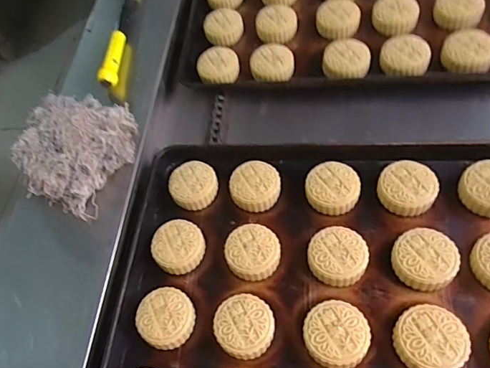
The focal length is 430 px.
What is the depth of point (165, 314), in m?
0.494
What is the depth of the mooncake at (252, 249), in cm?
53.4
